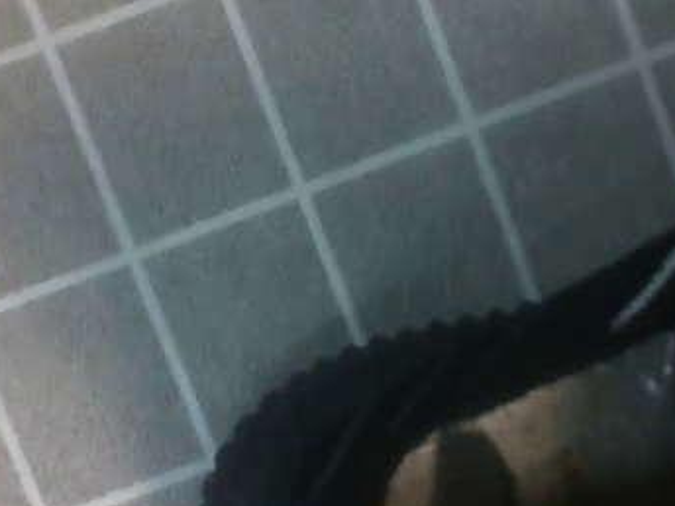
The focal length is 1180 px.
**how far away is the point at (258, 275) from the camera in this shot
Give it in mm. Tell me briefly.**
255 millimeters, roughly.

**What depth would a depth sensor at the camera report for the point at (528, 108), in mm? Tell me briefly.**
Depth: 256 millimeters.

**Distance of the point at (120, 463) from the lens, in mm? Tell me briefly.**
About 255 millimeters from the camera.

**Compute the depth of the point at (467, 73) in camera coordinates. Give it in mm. Tell me briefly.**
Roughly 255 millimeters from the viewpoint.

**Compute the depth of the point at (558, 6) in camera coordinates. Give it in mm. Answer in a sentence.**
I'd estimate 256 millimeters.

**Under 100 millimeters from the camera, the point at (134, 481)?**
no

**how far away is the point at (295, 212) from the camera in this shot
Give it in mm. Tell me briefly.**
Somewhere near 255 millimeters.

